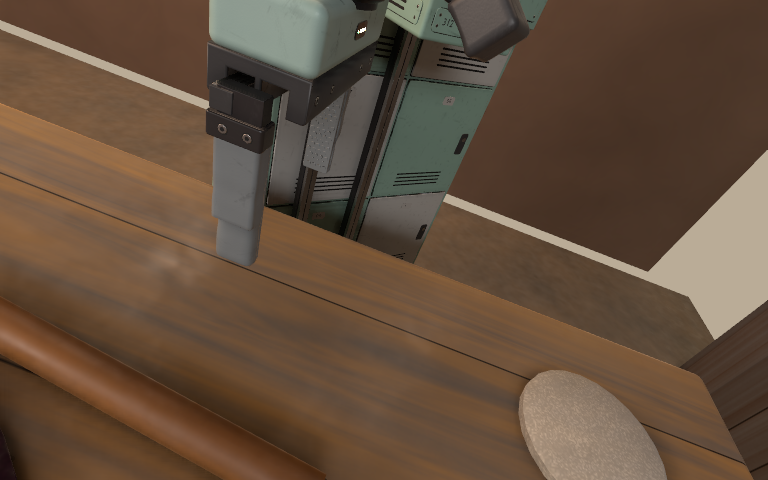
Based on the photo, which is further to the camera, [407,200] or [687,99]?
[687,99]

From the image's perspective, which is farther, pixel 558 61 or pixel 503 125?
pixel 503 125

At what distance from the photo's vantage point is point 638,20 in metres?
1.587

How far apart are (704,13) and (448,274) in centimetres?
142.1

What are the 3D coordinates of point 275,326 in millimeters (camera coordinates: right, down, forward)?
(-86, 69, 313)

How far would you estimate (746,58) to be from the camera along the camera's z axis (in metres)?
1.578

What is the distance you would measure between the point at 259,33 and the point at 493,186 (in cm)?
207.6

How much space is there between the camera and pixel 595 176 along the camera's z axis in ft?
6.457

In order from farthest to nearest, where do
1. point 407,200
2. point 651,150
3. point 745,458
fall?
point 651,150, point 745,458, point 407,200

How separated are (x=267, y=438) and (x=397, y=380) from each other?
0.104m

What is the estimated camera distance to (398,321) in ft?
1.166

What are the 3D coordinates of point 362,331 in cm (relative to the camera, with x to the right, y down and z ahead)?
(-1.8, 7.8, 33.5)

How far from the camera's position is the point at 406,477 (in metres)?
0.255

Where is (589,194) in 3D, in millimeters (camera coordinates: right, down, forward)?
(1058, -234, 2025)

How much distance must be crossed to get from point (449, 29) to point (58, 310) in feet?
1.591

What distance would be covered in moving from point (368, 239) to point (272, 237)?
0.705m

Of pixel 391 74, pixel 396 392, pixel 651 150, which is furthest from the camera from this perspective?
pixel 651 150

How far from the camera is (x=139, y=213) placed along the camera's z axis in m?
0.363

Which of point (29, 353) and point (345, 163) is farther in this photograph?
point (345, 163)

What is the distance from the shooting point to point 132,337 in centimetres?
27.2

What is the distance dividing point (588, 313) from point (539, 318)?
1.527 m

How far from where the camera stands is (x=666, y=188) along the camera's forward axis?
1925 millimetres

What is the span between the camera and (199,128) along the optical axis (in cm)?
195.8
